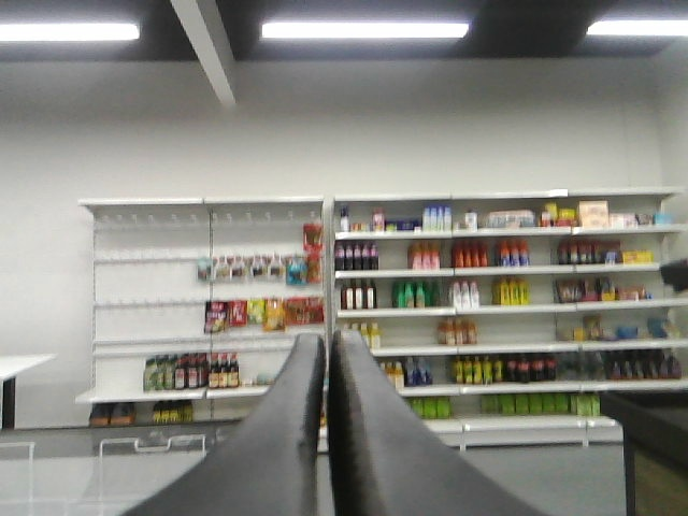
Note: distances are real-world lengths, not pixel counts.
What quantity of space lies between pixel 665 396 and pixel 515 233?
1897 millimetres

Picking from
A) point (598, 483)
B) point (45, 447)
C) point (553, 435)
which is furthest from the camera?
point (553, 435)

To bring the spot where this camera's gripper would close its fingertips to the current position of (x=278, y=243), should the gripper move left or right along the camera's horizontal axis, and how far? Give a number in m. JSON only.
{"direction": "left", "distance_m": 0.429}

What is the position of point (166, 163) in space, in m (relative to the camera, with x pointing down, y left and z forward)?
(-0.585, 1.366, 4.395)

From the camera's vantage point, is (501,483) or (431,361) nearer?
(501,483)

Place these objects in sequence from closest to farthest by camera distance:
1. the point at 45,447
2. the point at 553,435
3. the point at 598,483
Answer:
the point at 45,447 → the point at 598,483 → the point at 553,435

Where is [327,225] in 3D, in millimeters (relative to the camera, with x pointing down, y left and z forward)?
(-77, 35, 4313)

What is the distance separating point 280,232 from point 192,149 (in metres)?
1.008

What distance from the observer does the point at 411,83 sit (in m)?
4.526

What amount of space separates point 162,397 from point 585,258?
3.377 m

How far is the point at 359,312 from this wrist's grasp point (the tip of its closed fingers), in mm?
3891

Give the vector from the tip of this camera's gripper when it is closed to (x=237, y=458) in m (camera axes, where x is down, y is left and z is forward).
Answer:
(0.000, 0.013, -0.049)

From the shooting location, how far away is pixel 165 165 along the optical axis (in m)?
4.395

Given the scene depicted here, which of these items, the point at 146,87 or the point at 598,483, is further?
the point at 146,87

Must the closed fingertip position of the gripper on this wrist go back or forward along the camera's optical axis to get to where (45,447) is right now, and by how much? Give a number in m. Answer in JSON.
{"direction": "forward", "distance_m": 1.498}

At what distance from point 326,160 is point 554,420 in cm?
265.2

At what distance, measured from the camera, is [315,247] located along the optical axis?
4.302m

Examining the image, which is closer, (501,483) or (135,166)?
(501,483)

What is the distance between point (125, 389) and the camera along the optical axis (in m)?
4.124

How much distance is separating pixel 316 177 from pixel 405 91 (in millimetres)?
1064

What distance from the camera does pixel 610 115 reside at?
4571 mm

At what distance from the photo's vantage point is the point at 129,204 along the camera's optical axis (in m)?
4.148

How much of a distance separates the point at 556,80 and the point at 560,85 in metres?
0.059

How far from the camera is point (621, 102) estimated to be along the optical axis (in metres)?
4.594

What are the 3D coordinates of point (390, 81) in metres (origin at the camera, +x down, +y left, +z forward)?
(-1.307, -0.503, 4.524)

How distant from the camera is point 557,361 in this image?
421.0 centimetres

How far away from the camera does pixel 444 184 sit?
14.429ft
